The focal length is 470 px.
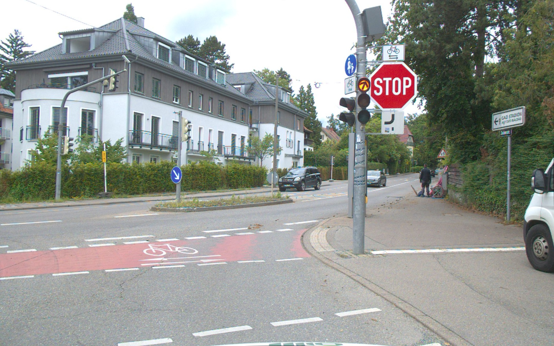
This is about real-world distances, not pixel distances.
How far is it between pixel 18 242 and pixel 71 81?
1240 inches

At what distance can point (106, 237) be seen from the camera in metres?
10.3

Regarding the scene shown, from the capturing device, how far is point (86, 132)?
35.3 metres

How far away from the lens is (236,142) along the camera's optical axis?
2022 inches

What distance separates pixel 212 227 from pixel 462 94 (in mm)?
11508

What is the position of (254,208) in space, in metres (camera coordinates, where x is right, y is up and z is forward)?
(-1.08, -1.46, 18.75)

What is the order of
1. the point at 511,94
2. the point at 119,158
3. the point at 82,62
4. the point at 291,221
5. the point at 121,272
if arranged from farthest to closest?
the point at 82,62 → the point at 119,158 → the point at 511,94 → the point at 291,221 → the point at 121,272

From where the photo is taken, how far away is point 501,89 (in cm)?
1562

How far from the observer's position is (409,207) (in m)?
18.5

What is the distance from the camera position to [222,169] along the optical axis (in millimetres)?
40419

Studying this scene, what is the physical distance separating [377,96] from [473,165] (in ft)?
33.7

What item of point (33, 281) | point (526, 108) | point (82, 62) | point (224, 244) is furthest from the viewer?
point (82, 62)

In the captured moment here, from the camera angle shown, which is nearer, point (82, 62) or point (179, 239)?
point (179, 239)

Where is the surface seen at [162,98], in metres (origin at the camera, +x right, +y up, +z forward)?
(-10.00, 5.73, 38.95)

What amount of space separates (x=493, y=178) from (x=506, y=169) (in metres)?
1.32

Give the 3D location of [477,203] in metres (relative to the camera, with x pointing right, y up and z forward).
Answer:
(7.23, -1.19, 17.20)

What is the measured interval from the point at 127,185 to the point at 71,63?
14284mm

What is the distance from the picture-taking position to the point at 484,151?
1730 cm

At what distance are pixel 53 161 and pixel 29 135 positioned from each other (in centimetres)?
631

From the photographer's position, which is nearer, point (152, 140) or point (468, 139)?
point (468, 139)

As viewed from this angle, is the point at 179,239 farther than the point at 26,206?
No

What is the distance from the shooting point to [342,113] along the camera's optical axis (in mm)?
9058

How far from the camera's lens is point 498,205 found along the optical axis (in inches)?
608
